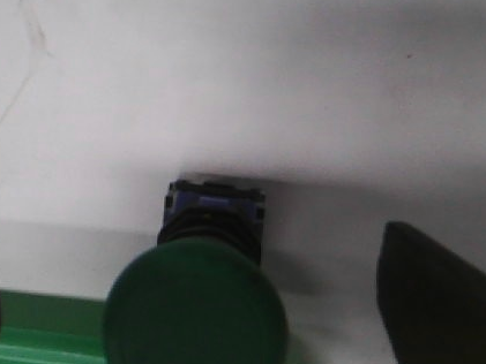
range to the green button at pixel (197, 333) from gripper tips ... 1.4cm
